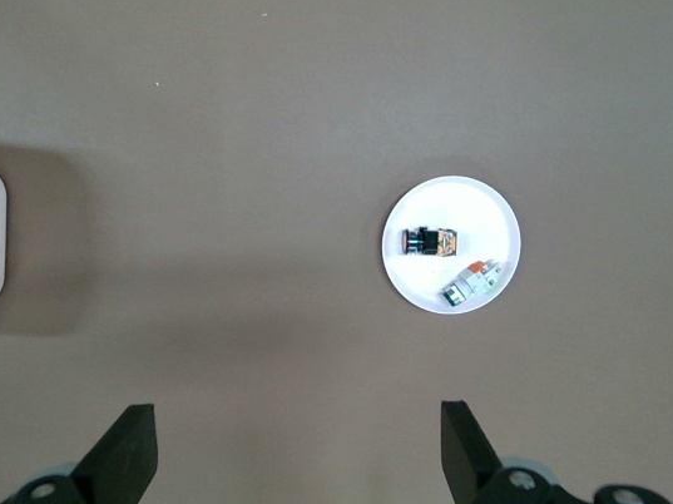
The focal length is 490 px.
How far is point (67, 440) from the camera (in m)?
0.68
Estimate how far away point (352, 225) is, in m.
0.66
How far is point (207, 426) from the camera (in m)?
0.68
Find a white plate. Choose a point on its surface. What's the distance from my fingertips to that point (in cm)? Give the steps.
Where the fingertips would meet: at (297, 411), depth ~ 16.4 cm
White plate: at (461, 204), depth ~ 64.9 cm
Forward = object depth - fingertip depth = 64.9 - 16.4 = 48.5 cm
Right of the fingertips ~ 18.7 cm
Down from the fingertips ~ -10.0 cm
Straight-line distance = sqrt(forward**2 + right**2 + down**2) = sqrt(48.5**2 + 18.7**2 + (-10.0)**2) = 52.9 cm
